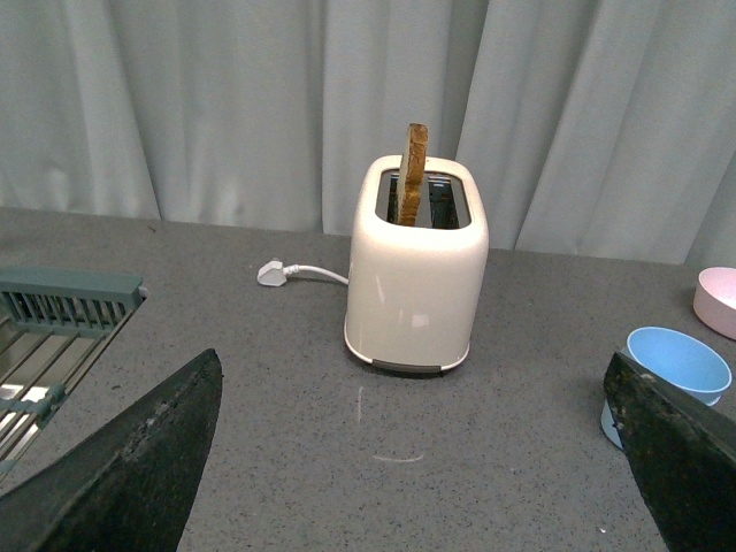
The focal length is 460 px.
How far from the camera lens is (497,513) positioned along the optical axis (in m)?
0.36

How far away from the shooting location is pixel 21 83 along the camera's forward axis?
2.129 feet

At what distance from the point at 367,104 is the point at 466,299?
1.104 feet

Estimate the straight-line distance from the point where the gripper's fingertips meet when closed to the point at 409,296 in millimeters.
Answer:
322

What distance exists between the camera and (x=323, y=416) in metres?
0.43

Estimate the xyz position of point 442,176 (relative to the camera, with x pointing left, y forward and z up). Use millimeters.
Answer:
(-84, 516, 119)

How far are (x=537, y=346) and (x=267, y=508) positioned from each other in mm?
346

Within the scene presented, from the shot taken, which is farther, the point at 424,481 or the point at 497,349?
the point at 497,349

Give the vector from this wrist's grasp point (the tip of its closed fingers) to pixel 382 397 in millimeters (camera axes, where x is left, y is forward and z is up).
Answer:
(-5, 357, -96)

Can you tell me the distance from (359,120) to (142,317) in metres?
0.38

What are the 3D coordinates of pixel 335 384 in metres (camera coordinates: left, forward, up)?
(0.033, 0.470, -0.104)

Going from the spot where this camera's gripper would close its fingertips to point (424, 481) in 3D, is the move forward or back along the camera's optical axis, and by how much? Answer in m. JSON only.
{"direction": "forward", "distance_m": 0.282}

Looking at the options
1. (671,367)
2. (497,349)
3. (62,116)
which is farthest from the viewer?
(62,116)

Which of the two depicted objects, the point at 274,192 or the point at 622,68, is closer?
the point at 622,68

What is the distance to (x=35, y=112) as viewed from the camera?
674 millimetres

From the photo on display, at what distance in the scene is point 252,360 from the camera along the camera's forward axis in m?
0.49

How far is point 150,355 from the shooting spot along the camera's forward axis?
0.49m

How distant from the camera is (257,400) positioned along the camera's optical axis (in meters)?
0.45

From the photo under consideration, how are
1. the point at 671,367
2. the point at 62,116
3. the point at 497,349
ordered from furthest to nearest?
the point at 62,116
the point at 497,349
the point at 671,367

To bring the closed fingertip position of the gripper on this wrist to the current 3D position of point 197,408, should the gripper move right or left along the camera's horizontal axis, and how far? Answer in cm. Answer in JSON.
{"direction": "left", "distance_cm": 4.2}

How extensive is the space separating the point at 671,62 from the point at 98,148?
796 mm

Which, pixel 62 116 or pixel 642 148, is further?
pixel 62 116

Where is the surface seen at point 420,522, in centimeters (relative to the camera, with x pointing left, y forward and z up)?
(-4.1, 35.5, -18.6)

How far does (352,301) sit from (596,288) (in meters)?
0.39

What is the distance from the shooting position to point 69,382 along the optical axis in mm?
503

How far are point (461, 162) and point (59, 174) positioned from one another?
63.4 cm

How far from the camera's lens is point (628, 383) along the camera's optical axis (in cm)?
9.1
